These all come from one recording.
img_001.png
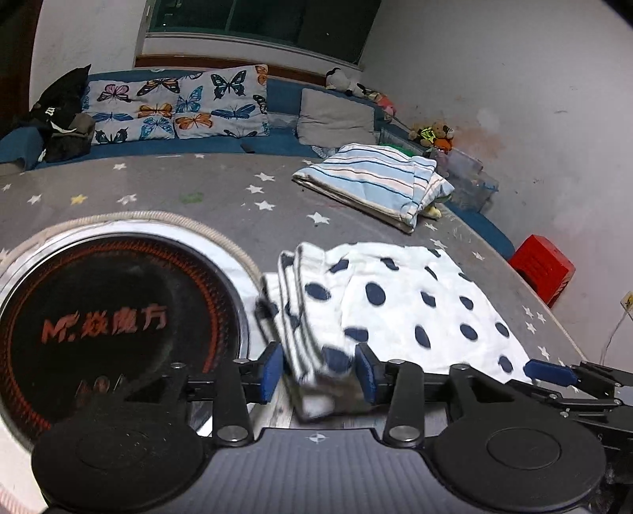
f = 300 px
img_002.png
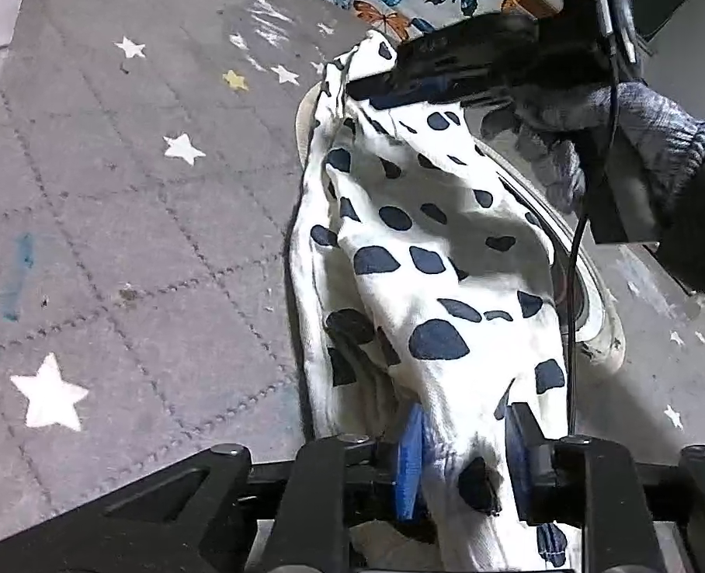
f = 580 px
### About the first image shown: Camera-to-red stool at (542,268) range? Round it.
1.1m

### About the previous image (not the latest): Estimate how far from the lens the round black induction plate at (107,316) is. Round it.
0.2m

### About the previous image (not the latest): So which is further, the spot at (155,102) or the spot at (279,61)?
the spot at (279,61)

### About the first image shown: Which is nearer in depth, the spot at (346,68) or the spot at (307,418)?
the spot at (307,418)

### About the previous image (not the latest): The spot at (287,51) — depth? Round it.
1.9m

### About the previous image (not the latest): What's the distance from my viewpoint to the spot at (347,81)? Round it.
1.8m

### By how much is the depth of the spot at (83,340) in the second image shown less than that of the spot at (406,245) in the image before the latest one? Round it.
0.2m

